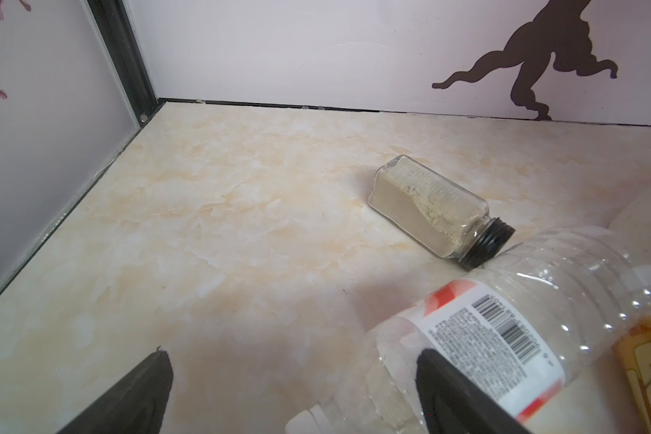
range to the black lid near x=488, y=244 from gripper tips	17.7 cm
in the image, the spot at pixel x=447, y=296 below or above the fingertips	above
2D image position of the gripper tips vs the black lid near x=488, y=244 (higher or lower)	lower
